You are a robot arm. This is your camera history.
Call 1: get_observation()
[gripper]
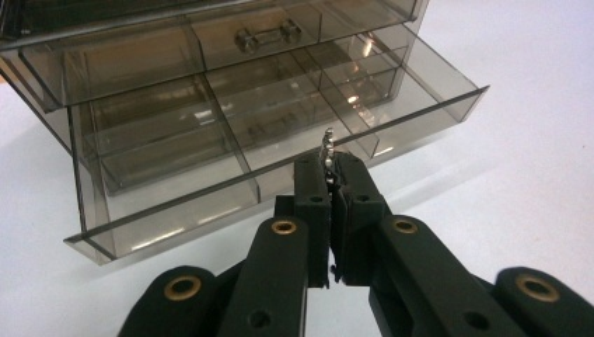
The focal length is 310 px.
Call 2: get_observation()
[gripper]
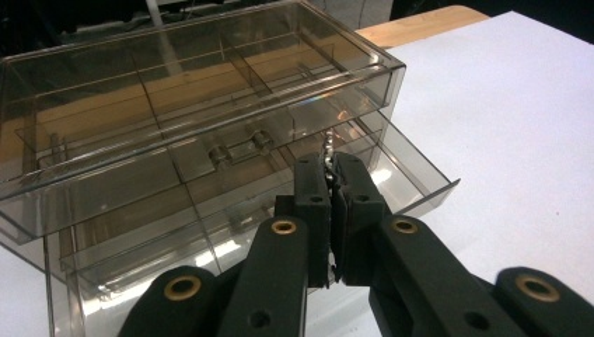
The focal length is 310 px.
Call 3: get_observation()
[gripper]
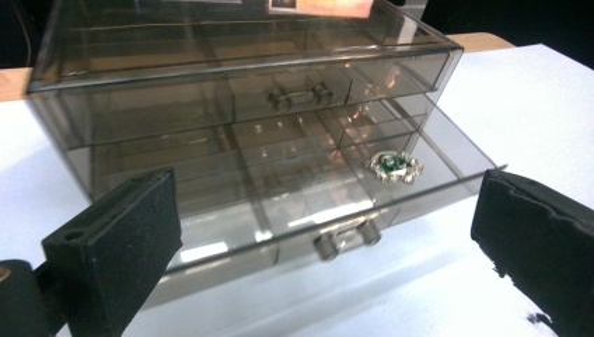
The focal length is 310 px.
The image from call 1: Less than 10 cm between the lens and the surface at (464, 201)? No.
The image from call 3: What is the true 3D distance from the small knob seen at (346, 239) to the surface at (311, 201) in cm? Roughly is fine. About 7 cm.
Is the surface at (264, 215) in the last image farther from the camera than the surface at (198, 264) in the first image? Yes.
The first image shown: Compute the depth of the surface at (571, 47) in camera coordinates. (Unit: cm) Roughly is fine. About 33 cm.
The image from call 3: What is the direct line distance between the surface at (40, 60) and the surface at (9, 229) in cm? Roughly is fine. About 12 cm.
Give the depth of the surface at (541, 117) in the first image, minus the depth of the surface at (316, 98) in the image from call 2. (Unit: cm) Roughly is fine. 8 cm.
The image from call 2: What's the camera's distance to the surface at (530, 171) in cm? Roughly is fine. About 28 cm.
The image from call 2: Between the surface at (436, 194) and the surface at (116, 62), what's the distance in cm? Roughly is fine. About 24 cm.
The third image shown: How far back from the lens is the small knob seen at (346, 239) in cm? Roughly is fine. About 16 cm.
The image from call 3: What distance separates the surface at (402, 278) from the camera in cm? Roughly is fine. About 19 cm.
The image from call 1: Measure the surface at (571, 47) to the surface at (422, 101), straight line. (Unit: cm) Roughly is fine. About 25 cm.
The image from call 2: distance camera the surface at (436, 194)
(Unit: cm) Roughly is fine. About 18 cm.
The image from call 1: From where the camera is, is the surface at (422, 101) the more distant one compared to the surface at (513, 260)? Yes.
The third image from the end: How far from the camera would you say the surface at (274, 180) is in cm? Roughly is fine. About 15 cm.
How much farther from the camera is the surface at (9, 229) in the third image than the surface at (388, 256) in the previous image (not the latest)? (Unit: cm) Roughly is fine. 12 cm.
